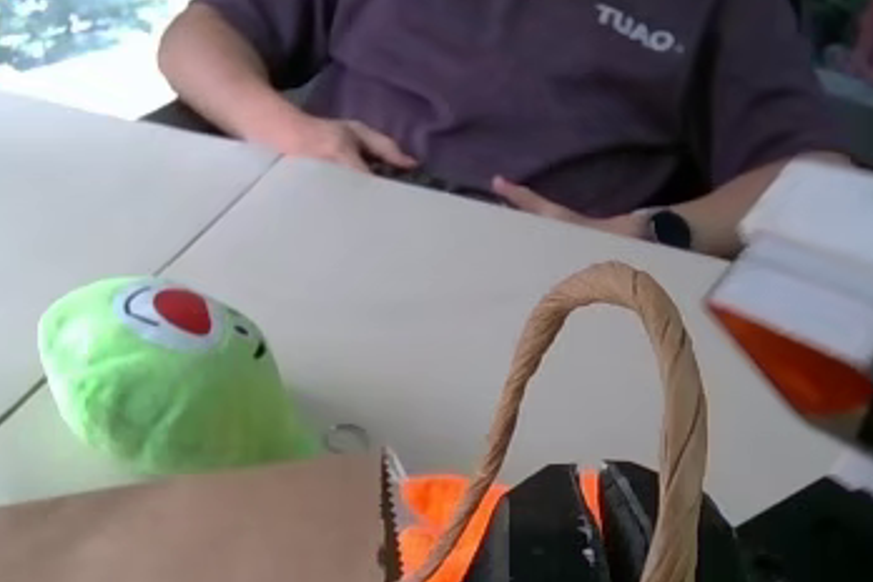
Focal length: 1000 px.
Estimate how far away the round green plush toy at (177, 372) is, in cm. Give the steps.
True span: about 7.2 cm
Edge pixels: (51, 386), (271, 362)
Span in pixels = sqrt((271 - 51)^2 + (386 - 362)^2) = 221 px
Depth = focal length * true span / span in pixels = 1000 * 7.2 / 221 = 32.6 cm
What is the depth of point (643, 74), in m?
0.93
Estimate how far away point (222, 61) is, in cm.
93.6
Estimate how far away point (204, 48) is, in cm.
95.1
